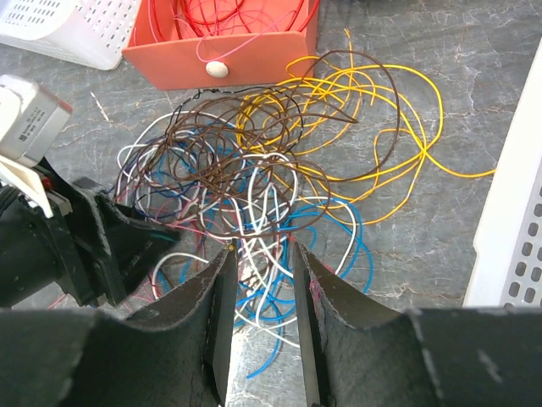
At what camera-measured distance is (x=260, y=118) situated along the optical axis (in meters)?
0.33

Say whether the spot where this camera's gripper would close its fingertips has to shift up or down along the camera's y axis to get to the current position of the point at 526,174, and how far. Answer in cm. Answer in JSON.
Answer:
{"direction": "up", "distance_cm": 3.6}

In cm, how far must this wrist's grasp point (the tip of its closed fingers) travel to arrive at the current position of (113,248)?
13.3

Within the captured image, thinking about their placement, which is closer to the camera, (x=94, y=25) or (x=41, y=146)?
(x=41, y=146)

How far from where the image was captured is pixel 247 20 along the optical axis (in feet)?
1.23

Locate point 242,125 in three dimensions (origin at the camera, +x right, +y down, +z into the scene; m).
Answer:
(-0.027, -0.080, 0.336)

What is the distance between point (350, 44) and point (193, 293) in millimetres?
325

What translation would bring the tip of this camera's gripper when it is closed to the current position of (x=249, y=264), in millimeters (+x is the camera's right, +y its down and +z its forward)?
(-16, 33, 145)

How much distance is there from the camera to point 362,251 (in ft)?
0.90

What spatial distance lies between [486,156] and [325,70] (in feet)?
0.55

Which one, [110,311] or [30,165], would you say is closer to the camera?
[30,165]

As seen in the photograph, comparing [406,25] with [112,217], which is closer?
[112,217]

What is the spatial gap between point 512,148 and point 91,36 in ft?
1.29

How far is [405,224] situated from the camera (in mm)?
272

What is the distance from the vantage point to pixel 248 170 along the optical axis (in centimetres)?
31.8

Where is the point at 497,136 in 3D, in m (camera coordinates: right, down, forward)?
(0.190, -0.057, 0.273)

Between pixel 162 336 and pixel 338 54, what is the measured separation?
346 millimetres

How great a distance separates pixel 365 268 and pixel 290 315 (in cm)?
7.4

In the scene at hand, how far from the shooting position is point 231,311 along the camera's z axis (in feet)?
0.39

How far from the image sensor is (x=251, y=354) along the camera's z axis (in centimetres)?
27.4

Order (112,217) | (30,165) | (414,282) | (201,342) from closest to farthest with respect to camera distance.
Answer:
(201,342) → (30,165) → (112,217) → (414,282)

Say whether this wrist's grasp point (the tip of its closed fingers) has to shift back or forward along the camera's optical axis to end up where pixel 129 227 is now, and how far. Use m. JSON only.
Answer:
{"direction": "forward", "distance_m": 0.095}

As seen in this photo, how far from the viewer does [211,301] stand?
87 mm

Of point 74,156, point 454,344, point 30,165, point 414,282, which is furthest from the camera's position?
point 74,156

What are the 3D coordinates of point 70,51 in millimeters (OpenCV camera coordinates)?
(-216, -166, 355)

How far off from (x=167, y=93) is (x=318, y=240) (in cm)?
24.4

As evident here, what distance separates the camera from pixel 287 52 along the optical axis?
29.3cm
